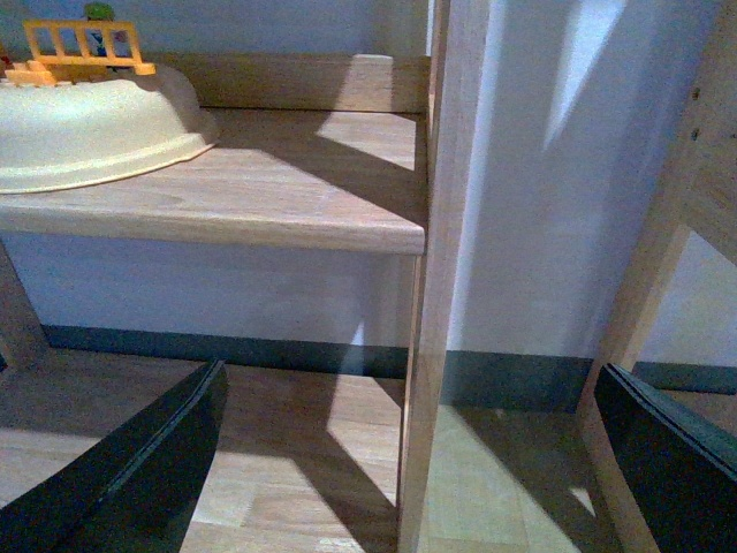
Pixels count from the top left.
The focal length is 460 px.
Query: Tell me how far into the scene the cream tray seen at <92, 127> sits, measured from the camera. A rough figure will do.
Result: roughly 27 cm
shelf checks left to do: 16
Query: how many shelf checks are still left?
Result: 16 shelf checks
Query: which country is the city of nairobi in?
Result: nairobi is in kenya.
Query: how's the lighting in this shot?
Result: it's fairly dim and bluish, with strong shadows across the wood and some brighter patches on the wall.
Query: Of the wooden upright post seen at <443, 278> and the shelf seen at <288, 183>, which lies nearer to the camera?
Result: the wooden upright post
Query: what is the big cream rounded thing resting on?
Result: it's resting on the upper wooden shelf, over on the left.
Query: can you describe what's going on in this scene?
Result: the camera is looking at some wooden shelving in front of a pale wall, with dark gripper fingers poking in at the lower left and right. a cream rounded object with a yellow-orange piece on top sits on the upper shelf, and the lower area looks mostly empty.
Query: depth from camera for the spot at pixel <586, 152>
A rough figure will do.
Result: roughly 50 cm
